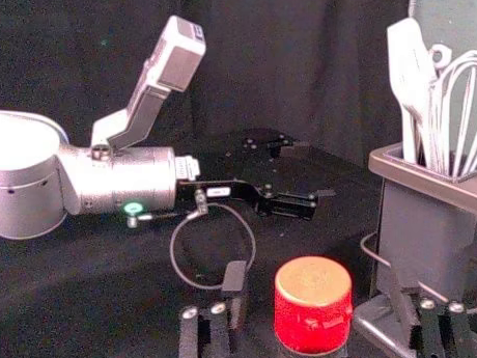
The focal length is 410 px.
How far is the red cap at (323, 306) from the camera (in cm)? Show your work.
Real size ≈ 2.9 cm
Opposite edges: (274, 306), (353, 306)
Size in the image = 353 - 274 = 79 px
Distance from the camera = focal length × real size / size in the image = 410 × 2.9 / 79 = 15.1 cm
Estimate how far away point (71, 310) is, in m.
0.38
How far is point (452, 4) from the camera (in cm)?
82.0
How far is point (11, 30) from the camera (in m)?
0.64
